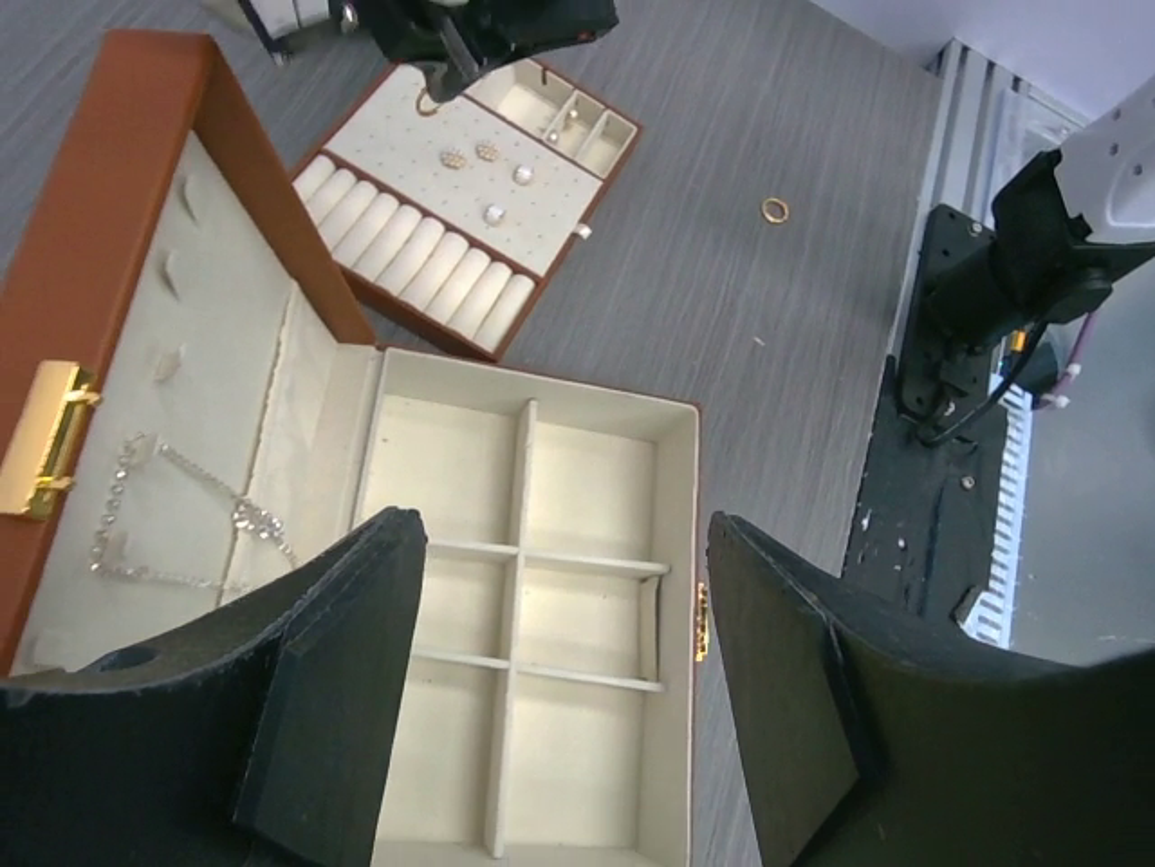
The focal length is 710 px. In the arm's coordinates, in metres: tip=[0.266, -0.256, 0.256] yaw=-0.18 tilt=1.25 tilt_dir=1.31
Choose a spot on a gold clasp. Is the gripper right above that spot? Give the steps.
Gold clasp: at (46, 438)
Spot straight below the gripper: (454, 632)
Gap right in the image ≈ -0.105 m
Gap up in the image ≈ 0.015 m
Image right, in the arm's axes = (cos(yaw), sin(yaw)) = (cos(-0.18), sin(-0.18)) = (0.984, -0.179)
Image up, in the arm's axes = (-sin(yaw), cos(yaw)) = (0.179, 0.984)
Move = gap right × image right + gap up × image up = -0.105 × (0.984, -0.179) + 0.015 × (0.179, 0.984) = (-0.101, 0.034) m
Goal = tip + move = (0.266, -0.256) + (-0.101, 0.034) = (0.165, -0.222) m
Distance to move = √((-0.101)² + 0.034²) = 0.107 m
Lined up (within 0.02 m)? 0.107 ≥ 0.02, so no
